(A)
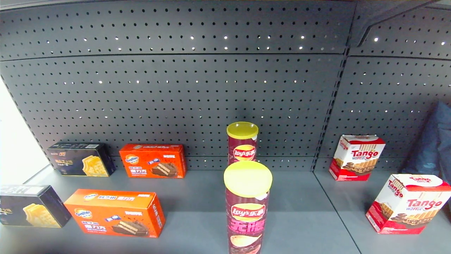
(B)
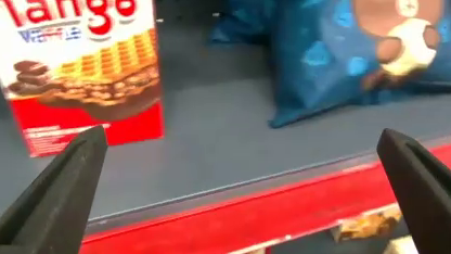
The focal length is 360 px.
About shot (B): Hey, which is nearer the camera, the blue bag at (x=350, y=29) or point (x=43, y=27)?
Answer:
Point (x=43, y=27).
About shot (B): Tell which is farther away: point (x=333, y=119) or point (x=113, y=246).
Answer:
Point (x=333, y=119).
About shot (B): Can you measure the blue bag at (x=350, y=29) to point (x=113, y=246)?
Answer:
Roughly 23.1 centimetres.
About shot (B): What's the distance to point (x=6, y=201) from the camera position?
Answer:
Roughly 22.1 centimetres.
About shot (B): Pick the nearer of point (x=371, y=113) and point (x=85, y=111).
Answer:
Point (x=85, y=111).
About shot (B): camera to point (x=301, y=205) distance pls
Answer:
Roughly 25.3 centimetres.
